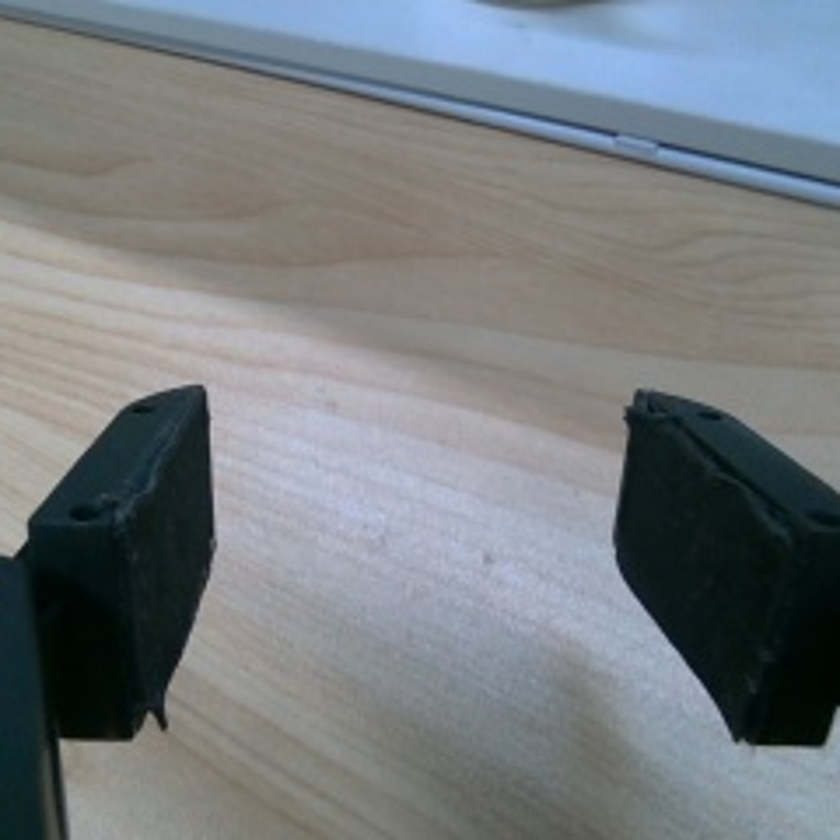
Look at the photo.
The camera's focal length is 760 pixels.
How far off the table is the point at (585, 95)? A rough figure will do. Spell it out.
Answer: fifteen millimetres
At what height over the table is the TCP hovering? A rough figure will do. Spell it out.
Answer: thirty millimetres
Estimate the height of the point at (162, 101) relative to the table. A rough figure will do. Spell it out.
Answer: zero millimetres
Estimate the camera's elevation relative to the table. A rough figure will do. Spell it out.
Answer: one hundred twenty-six millimetres
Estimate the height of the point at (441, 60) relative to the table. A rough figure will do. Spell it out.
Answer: sixteen millimetres
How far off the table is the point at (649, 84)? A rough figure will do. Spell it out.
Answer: sixteen millimetres
